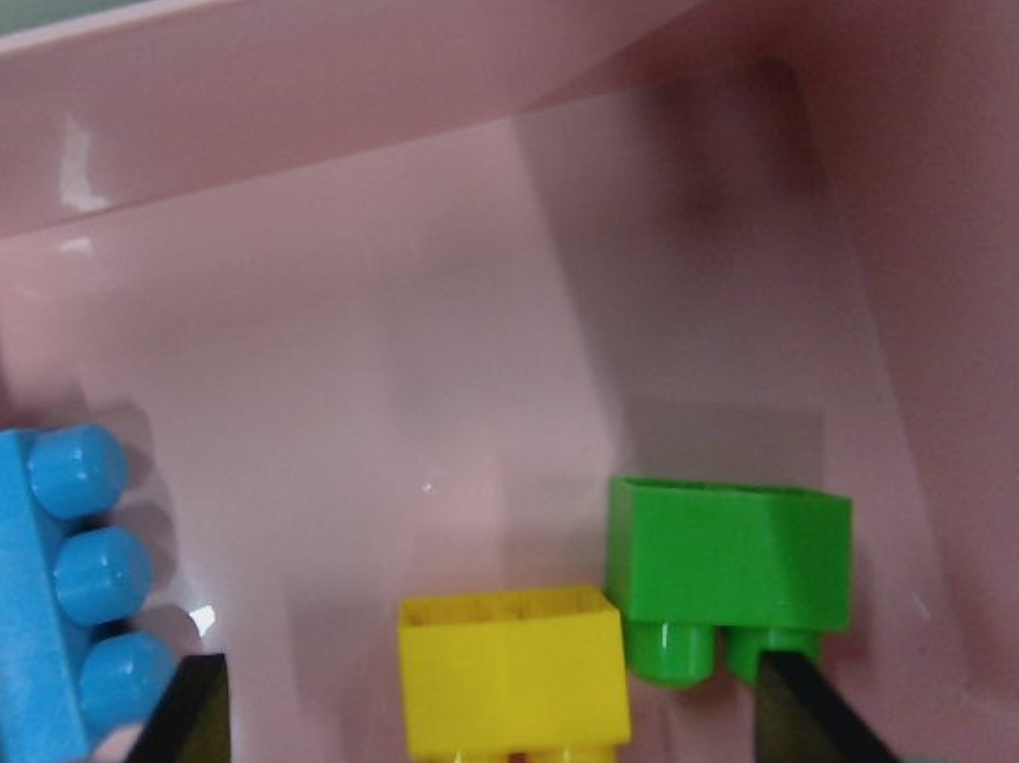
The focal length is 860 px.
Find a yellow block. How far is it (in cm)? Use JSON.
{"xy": [505, 671], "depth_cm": 22.8}
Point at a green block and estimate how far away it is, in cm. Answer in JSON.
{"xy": [748, 561], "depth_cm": 22.7}
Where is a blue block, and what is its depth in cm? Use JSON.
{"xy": [23, 587], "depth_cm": 23.5}
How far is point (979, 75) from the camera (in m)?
0.20
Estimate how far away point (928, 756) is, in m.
0.24
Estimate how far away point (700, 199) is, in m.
0.27
